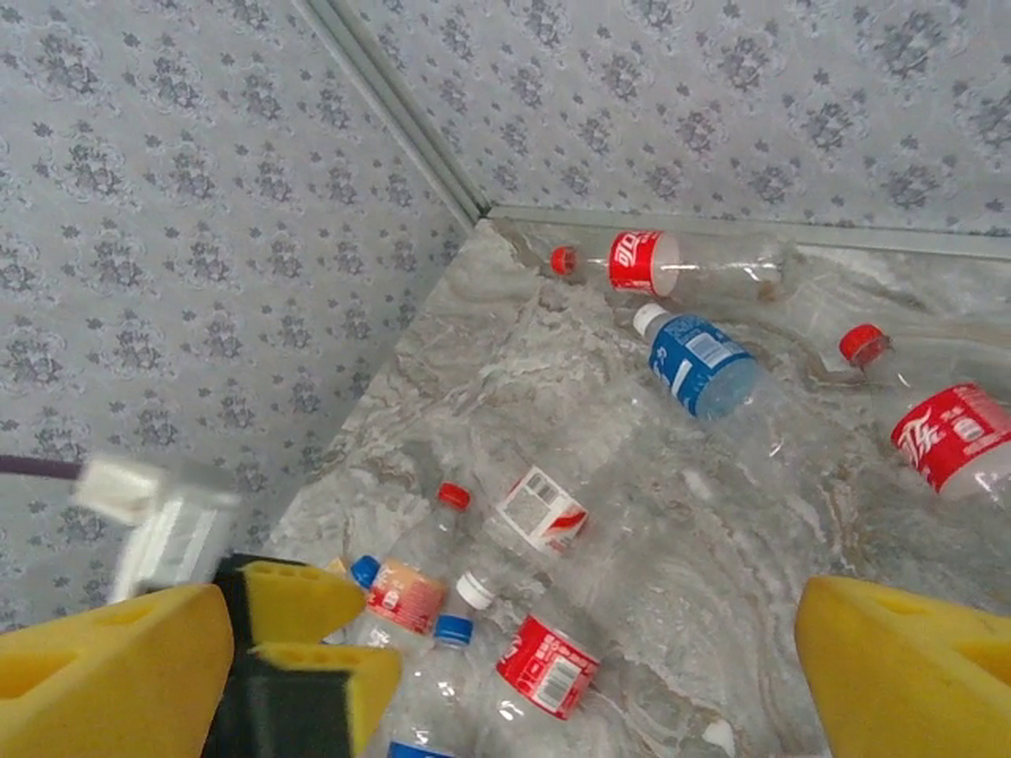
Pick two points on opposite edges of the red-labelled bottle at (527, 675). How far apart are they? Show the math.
True span ~ 6.0 cm
Opposite edges: (498, 663), (580, 698)
Span in pixels = sqrt((580 - 498)**2 + (698 - 663)**2) = 89 px
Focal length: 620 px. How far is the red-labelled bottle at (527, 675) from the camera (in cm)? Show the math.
Depth = focal length * true span / span in pixels = 620 * 6.0 / 89 = 41.8 cm
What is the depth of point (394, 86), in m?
0.74
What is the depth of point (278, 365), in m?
0.74
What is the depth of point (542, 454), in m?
0.59
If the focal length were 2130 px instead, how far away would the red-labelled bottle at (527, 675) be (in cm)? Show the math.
Depth = focal length * true span / span in pixels = 2130 * 6.0 / 89 = 143.6 cm
